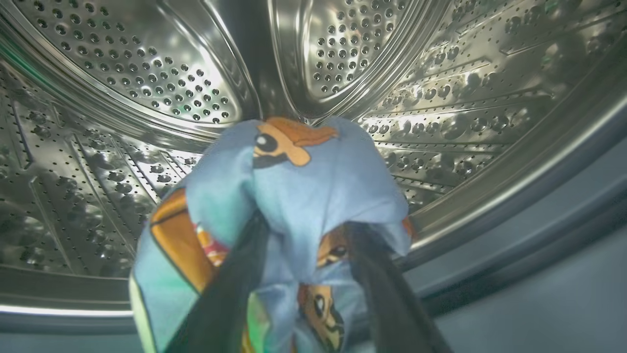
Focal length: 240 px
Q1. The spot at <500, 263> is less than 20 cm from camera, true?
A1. Yes

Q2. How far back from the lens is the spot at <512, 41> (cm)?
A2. 17.9 cm

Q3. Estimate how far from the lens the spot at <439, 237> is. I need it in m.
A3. 0.121 m

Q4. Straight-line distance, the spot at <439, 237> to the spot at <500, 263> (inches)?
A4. 1.1 in

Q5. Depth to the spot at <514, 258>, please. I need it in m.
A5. 0.096 m

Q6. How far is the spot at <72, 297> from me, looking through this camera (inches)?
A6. 4.6 in

